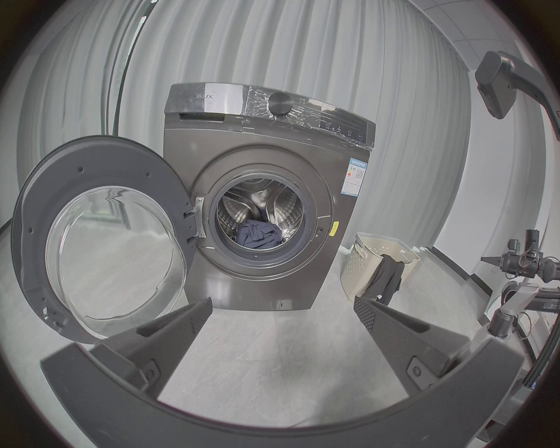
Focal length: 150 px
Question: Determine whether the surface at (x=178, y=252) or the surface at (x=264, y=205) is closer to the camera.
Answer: The surface at (x=178, y=252).

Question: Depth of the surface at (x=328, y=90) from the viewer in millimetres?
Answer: 762 mm.

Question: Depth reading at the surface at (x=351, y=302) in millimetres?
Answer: 784 mm.

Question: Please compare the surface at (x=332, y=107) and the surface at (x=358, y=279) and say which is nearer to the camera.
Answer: The surface at (x=332, y=107).

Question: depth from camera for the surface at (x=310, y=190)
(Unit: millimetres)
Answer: 435 mm.

